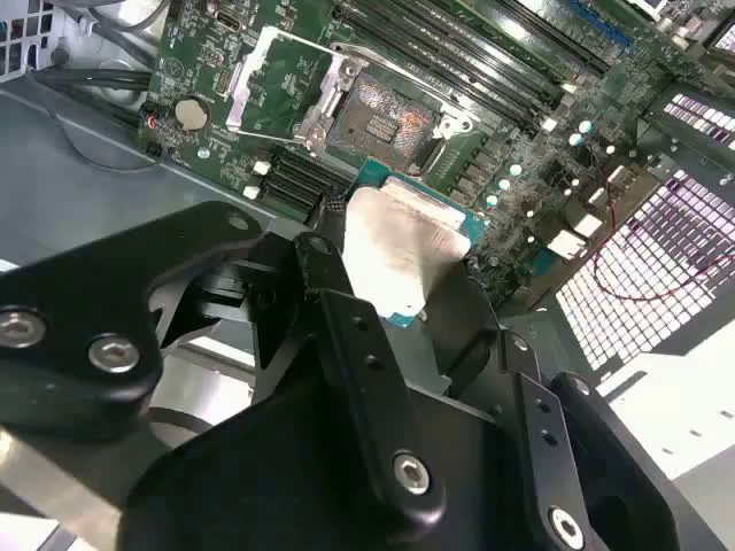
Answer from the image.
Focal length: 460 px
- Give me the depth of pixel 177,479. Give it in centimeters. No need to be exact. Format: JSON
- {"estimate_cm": 6}
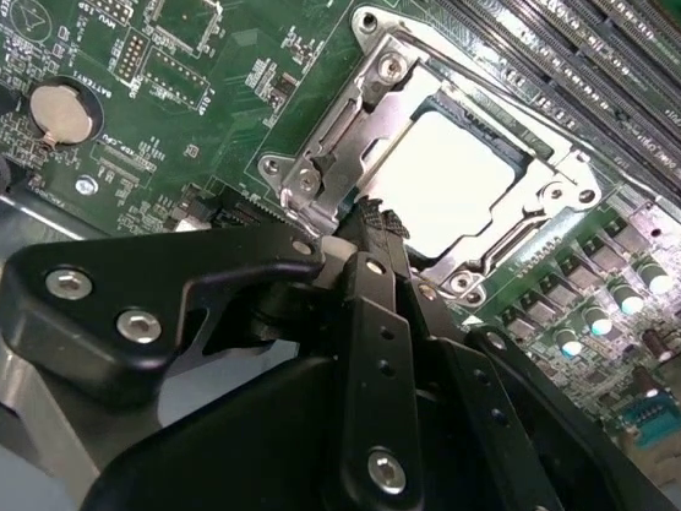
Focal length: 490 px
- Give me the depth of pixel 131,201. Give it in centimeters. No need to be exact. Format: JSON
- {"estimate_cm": 18}
